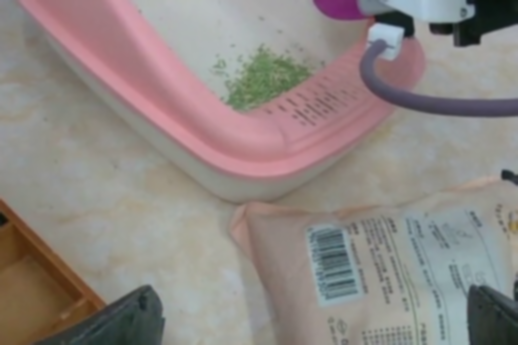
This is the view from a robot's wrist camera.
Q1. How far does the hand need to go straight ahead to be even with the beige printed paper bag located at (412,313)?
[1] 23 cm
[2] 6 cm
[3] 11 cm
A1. [3]

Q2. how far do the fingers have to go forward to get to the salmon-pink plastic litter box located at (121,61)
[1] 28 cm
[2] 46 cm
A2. [1]

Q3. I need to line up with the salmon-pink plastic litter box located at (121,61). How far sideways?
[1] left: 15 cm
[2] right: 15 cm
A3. [1]

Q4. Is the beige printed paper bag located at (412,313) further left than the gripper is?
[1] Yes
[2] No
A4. [2]

